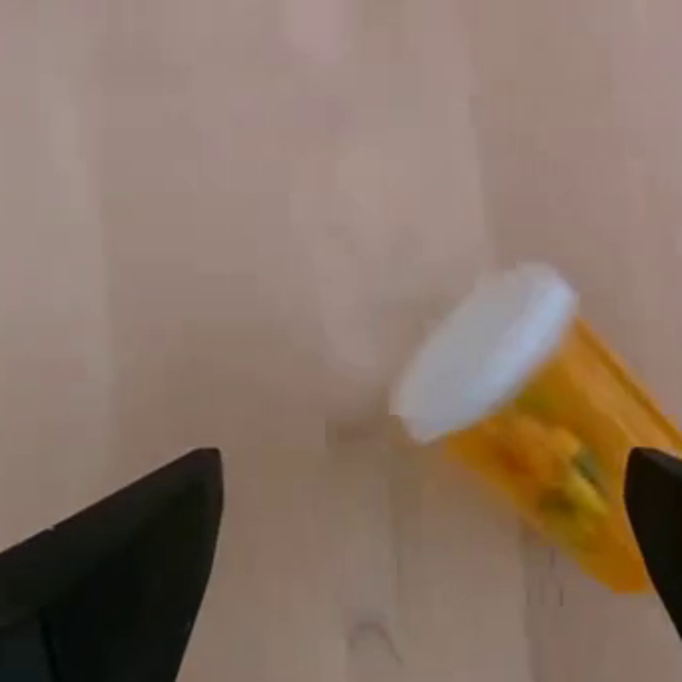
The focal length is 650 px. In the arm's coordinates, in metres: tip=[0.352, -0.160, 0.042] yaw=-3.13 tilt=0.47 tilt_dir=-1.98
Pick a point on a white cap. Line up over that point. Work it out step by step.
White cap: pixel (429, 405)
Where the gripper would land: (364, 448)
Offset right in the picture: about 0.009 m
Offset up in the picture: about 0.011 m
Picture right, in the arm's axes = (cos(yaw), sin(yaw)) = (cos(-3.13), sin(-3.13)) = (-1.000, -0.012)
Picture up, in the arm's axes = (-sin(yaw), cos(yaw)) = (0.012, -1.000)
Move = offset right * picture right + offset up * picture up = 0.009 * (-1.000, -0.012) + 0.011 * (0.012, -1.000) = (-0.009, -0.011) m
New position = tip + move = (0.352, -0.160) + (-0.009, -0.011) = (0.343, -0.171) m
Distance to move = sqrt((-0.009)^2 + (-0.011)^2) = 0.014 m
Lined up before moving (within 0.02 m)? 0.014 < 0.02, so yes
